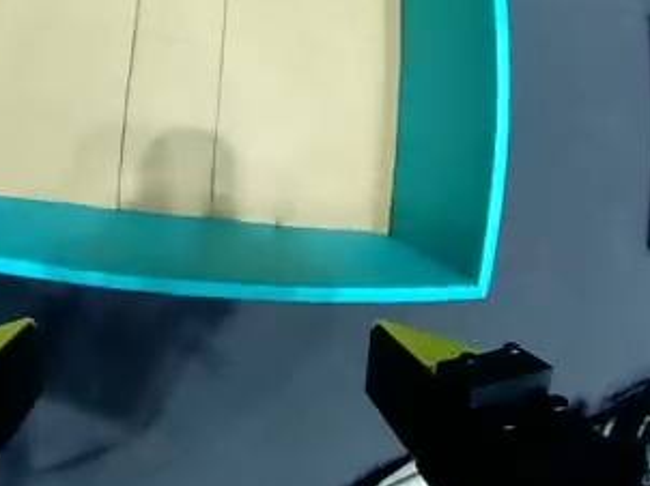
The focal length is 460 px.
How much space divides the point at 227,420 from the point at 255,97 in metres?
0.276

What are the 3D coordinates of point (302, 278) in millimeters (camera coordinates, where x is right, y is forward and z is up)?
(-11, 231, -18)

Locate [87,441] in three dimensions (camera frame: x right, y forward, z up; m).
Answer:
(-0.204, 0.353, -0.195)

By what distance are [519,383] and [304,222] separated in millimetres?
283

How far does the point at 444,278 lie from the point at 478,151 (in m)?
0.074

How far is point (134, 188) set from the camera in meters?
0.311

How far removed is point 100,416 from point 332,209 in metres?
0.270

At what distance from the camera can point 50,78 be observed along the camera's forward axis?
27.7 centimetres

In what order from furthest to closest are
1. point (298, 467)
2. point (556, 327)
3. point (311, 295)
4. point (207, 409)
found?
point (556, 327), point (298, 467), point (207, 409), point (311, 295)

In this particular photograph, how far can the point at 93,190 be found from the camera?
303 millimetres

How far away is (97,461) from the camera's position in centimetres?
36.0

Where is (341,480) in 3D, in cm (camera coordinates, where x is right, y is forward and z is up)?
(2.9, 43.1, -24.8)

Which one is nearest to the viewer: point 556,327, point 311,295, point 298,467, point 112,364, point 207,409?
point 311,295

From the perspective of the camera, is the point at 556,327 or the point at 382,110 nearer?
the point at 382,110

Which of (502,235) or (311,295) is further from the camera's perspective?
(502,235)

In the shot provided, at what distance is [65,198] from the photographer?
298 mm

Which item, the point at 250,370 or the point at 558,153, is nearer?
the point at 250,370

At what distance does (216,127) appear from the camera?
318mm

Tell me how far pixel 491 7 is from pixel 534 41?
205 millimetres

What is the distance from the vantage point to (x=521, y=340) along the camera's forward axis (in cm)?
45.1

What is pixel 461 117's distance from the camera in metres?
0.268

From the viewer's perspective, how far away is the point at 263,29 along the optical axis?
1.025 feet

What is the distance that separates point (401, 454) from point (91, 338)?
0.327 m
